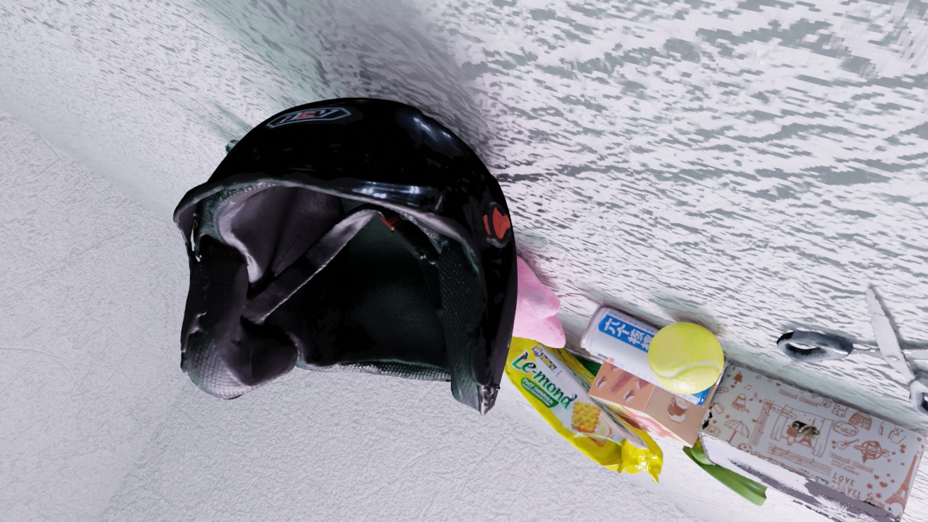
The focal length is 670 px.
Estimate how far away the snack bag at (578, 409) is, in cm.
87.6
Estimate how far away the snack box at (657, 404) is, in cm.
77.0
